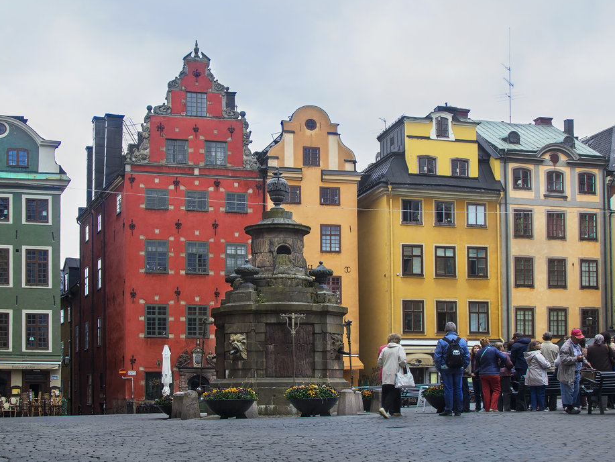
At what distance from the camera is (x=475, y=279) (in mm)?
57647

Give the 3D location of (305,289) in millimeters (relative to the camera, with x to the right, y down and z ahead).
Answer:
(-57, 1637, 29445)

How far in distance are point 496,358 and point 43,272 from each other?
105 ft

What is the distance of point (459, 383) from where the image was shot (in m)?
21.4

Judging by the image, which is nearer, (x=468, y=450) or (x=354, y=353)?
(x=468, y=450)

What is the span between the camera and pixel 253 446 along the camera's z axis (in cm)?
1417

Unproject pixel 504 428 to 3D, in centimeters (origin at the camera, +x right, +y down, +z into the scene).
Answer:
(314, 313, 1687)

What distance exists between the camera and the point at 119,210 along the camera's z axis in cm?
5424

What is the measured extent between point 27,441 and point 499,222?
44.6 metres

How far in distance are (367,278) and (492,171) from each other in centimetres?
929

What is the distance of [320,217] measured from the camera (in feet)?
182

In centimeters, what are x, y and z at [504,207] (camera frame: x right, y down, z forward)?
(1084, -131, 5846)

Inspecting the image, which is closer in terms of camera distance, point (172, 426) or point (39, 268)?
point (172, 426)

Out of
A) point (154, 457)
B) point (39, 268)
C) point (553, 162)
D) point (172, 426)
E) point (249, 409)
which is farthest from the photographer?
point (553, 162)

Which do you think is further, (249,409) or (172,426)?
(249,409)

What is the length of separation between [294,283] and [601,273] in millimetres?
34356

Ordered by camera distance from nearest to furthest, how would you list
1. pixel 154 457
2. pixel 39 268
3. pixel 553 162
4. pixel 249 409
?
pixel 154 457, pixel 249 409, pixel 39 268, pixel 553 162

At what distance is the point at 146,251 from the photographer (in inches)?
2062

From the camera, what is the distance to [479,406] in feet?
82.4

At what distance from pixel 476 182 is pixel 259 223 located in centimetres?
2884

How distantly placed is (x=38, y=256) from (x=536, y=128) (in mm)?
31946

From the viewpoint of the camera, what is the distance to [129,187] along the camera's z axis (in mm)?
52447

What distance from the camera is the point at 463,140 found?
5850cm
